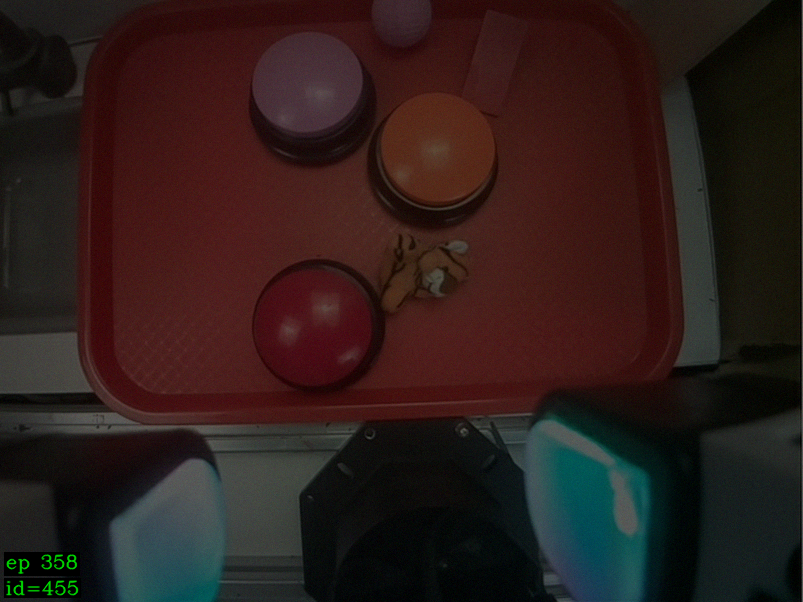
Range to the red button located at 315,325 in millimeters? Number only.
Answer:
243
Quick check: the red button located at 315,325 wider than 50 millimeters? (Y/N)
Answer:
Y
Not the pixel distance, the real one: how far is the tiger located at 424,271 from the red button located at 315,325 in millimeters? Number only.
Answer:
72
